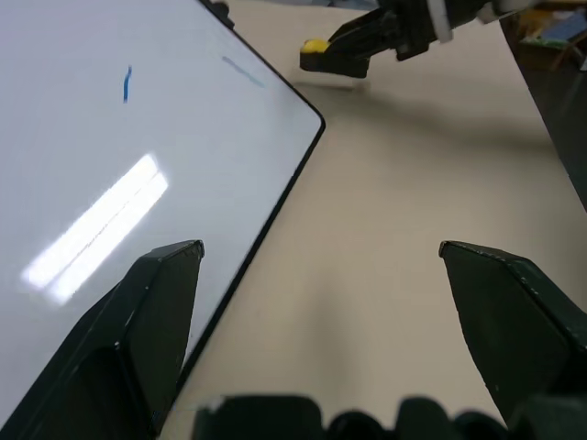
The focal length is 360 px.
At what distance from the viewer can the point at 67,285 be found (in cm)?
13.9

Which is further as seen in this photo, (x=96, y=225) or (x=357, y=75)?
(x=357, y=75)

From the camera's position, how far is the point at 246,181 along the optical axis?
0.22 m

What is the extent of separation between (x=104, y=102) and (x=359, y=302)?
16.8 centimetres

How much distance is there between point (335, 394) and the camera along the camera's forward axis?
16.0 cm

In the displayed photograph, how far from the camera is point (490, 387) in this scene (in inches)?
3.09

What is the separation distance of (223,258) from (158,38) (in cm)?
15.1

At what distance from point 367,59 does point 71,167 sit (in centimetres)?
27.3

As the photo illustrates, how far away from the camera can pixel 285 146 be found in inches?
10.06

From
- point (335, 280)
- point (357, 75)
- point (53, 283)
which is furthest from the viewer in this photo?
point (357, 75)

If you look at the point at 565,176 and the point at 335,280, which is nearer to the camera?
the point at 335,280

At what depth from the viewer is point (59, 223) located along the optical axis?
14.7 centimetres

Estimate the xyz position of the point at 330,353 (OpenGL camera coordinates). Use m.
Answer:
(0.018, -0.063, -0.174)

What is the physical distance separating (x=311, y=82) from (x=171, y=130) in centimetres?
23.3

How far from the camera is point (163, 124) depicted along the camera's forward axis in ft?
0.66

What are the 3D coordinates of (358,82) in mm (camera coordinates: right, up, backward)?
(70, 153, -395)

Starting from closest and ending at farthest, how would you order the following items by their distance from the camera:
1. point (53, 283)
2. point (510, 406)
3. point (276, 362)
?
point (510, 406)
point (53, 283)
point (276, 362)

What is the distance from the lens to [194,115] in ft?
0.71

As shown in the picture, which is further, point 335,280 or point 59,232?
point 335,280

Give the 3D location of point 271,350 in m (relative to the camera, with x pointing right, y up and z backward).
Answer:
(-0.011, -0.061, -0.172)

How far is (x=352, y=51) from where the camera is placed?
0.33 m

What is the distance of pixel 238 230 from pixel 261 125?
3.53 inches

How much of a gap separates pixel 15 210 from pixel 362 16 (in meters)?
0.31
